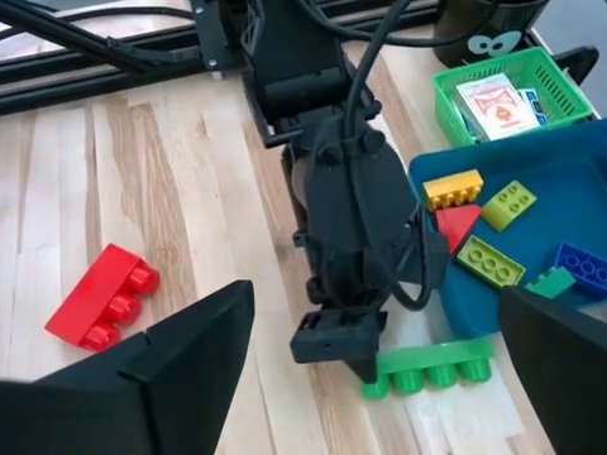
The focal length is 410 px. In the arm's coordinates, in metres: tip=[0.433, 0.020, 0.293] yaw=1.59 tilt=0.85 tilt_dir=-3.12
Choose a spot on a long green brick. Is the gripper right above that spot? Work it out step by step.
Long green brick: at (433, 370)
Where the gripper would land: (350, 404)
Gap right in the picture ≈ 0.075 m
Gap up in the picture ≈ 0.027 m
Picture right, in the arm's axes = (cos(yaw), sin(yaw)) = (cos(1.59), sin(1.59)) = (-0.019, 1.000)
Picture up, in the arm's axes = (-sin(yaw), cos(yaw)) = (-1.000, -0.019)
Move = gap right × picture right + gap up × picture up = 0.075 × (-0.019, 1.000) + 0.027 × (-1.000, -0.019) = (-0.028, 0.074) m
Target = tip + move = (0.433, 0.020) + (-0.028, 0.074) = (0.405, 0.094) m
Distance to move = √((-0.028)² + 0.074²) = 0.079 m
Lined up (within 0.02 m)? 0.079 ≥ 0.02, so no
